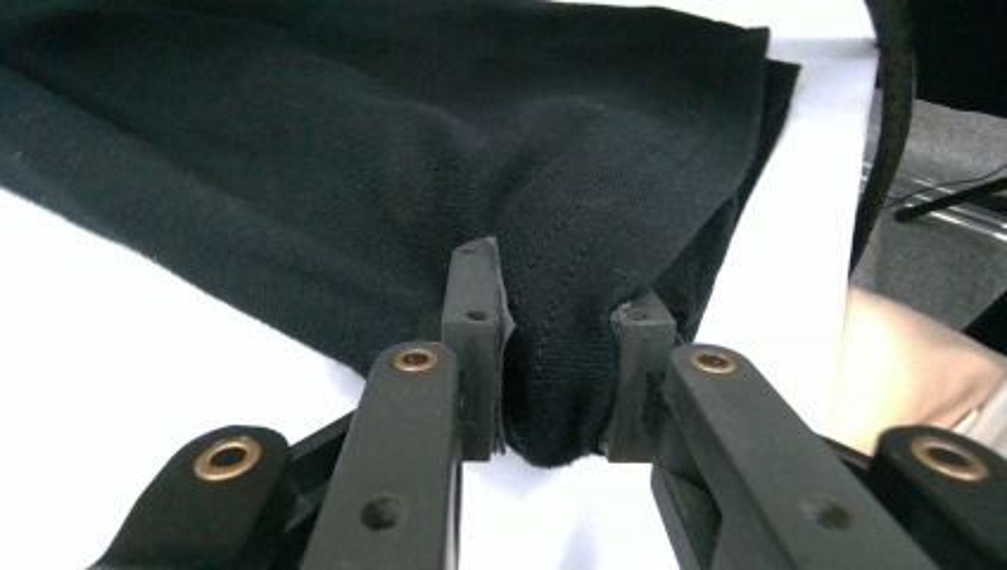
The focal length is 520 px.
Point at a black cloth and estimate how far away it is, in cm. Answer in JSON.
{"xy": [295, 143], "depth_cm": 17.3}
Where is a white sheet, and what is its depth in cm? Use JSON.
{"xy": [138, 364], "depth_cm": 13.9}
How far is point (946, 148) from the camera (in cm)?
108.3
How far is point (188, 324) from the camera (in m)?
0.14
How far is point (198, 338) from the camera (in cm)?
14.1
